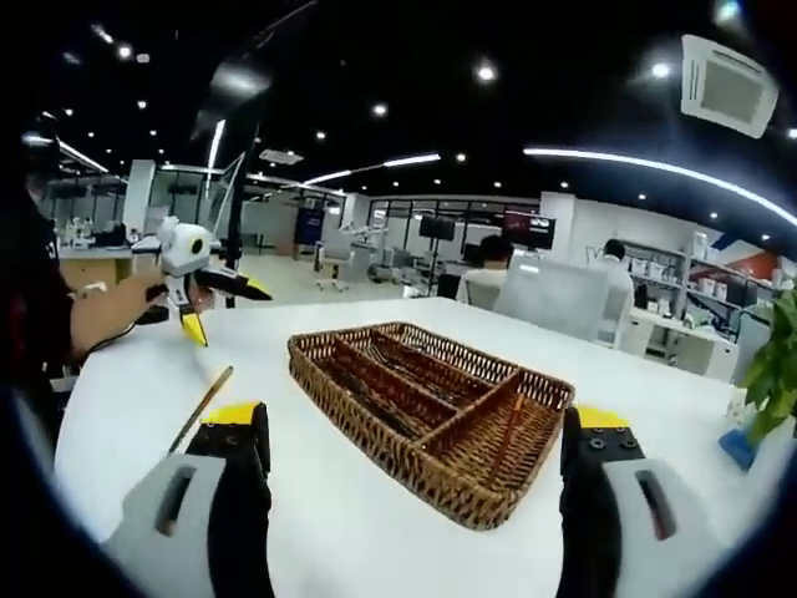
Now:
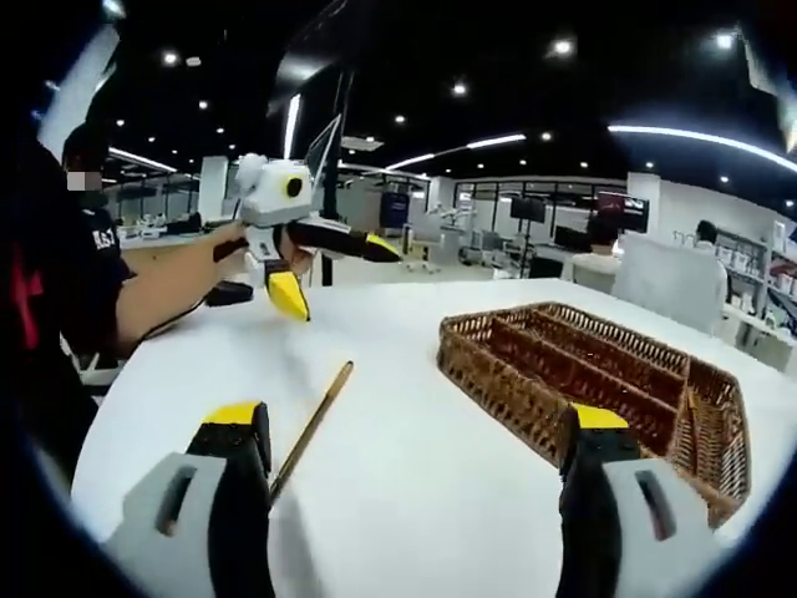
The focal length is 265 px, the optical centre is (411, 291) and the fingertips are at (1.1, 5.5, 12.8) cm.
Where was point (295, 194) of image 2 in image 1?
[198, 251]
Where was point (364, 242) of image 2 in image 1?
[245, 285]
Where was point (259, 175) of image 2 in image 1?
[173, 236]
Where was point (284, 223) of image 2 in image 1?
[191, 272]
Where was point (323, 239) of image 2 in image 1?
[218, 283]
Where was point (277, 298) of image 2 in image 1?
[187, 330]
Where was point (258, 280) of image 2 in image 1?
[174, 314]
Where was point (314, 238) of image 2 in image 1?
[212, 282]
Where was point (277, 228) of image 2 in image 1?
[186, 276]
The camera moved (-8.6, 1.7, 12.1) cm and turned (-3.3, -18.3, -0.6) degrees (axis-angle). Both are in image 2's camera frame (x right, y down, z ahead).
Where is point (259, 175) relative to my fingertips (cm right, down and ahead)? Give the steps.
Same point in image 1: (173, 236)
Lens distortion: significant, but it mostly cancels in the depth
Without the rotation = (173, 236) rotated by (3.3, 18.3, 0.6) degrees = (294, 230)
Disparity in y = 230 - 175 = 55 px
Pixels from centre = 230 - 291 = -61 px
Depth = (focal length * move down - pixels from centre * move ahead) / disparity = (265 * 1.7 - (-61) * 12.1) / 55 = (450.5 - (-738.1)) / 55 = 1188.6 / 55 = 21.6 cm
Right of the camera ~ -15.4 cm
Down from the camera ~ -11.7 cm
From the fingertips = (right, down, depth) - fingertips = (-15.4, -11.7, 21.6) - (1.1, 5.5, 12.8) = (-16.5, -17.2, 8.8) cm
Would the fingertips close on that exact spot? no
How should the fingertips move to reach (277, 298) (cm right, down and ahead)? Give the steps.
Same point in image 1: (187, 330)
Lens distortion: too large to triangulate
Estimated depth ~ 20.8 cm
Right of the camera ~ -11.7 cm
Down from the camera ~ 0.6 cm
From the fingertips = (right, down, depth) - fingertips = (-11.7, 0.6, 20.8) - (1.1, 5.5, 12.8) = (-12.8, -4.9, 8.0) cm
Would the fingertips close on that exact spot? no
